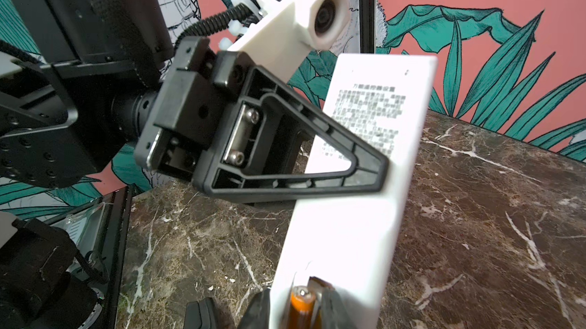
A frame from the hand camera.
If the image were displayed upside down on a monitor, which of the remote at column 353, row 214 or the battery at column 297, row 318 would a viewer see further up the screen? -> The battery.
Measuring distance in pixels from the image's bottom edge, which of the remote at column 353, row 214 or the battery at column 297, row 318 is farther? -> The remote.
